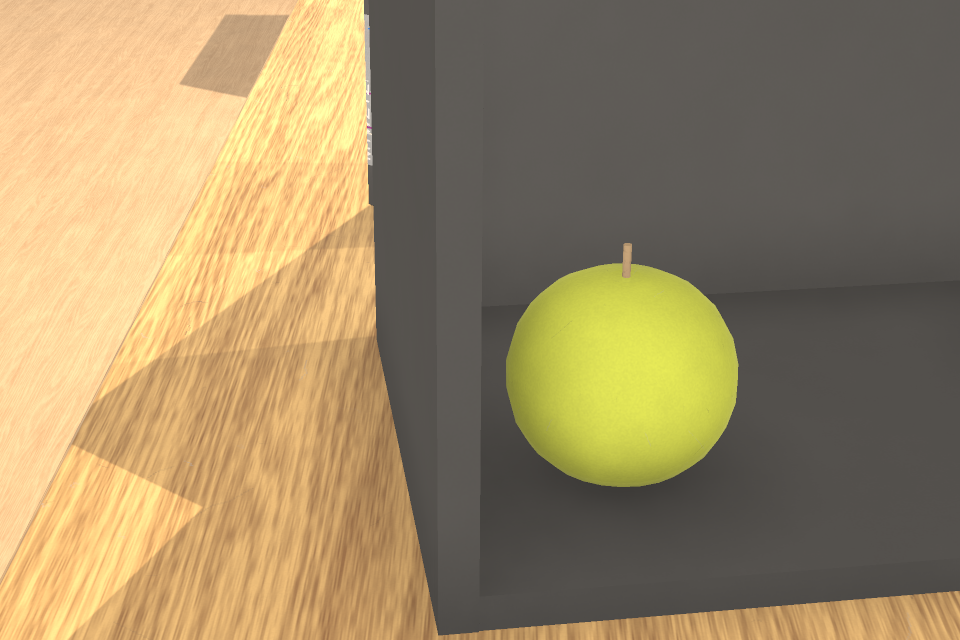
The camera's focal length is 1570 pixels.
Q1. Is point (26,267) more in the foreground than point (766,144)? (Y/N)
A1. N

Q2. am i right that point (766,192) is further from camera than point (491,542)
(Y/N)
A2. Y

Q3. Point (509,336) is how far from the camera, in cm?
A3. Roughly 57.9cm

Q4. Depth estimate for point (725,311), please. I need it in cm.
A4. Roughly 60.1cm

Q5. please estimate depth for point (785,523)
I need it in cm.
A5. Roughly 46.3cm

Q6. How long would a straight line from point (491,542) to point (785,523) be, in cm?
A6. Roughly 8.8cm

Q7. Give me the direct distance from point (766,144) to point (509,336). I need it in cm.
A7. Roughly 12.2cm

